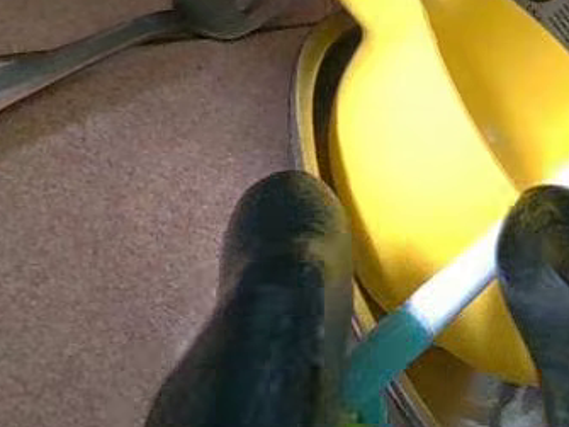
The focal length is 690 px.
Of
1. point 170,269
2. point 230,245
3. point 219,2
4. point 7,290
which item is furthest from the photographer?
point 219,2

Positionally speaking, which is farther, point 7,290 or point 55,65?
point 55,65

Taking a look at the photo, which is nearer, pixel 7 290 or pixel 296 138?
pixel 7 290

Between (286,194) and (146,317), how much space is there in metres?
0.050

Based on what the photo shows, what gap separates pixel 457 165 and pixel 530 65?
0.098 metres

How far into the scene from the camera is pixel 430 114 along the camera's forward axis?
0.438 ft

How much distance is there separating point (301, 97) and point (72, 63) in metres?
0.049

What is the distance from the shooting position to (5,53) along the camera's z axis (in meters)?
0.146

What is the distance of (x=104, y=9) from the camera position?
6.70 inches

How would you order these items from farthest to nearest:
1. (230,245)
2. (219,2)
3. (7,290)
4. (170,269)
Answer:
(219,2) > (170,269) > (7,290) > (230,245)

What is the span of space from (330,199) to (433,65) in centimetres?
5.1

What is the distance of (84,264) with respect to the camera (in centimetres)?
13.2

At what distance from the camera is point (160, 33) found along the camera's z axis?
0.177 meters

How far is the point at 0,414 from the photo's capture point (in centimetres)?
11.1

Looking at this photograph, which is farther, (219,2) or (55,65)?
(219,2)

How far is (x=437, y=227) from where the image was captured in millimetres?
133

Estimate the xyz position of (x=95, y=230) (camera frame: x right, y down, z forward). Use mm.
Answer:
(-35, 3, 137)

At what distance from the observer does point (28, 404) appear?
114 millimetres

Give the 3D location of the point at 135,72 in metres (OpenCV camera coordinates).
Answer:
(-0.034, -0.033, 0.166)

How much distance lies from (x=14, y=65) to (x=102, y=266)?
1.78 inches

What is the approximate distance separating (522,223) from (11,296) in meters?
0.083

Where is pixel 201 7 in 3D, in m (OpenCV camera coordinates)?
(-0.022, -0.056, 0.191)

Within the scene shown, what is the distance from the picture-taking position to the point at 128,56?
6.57 inches
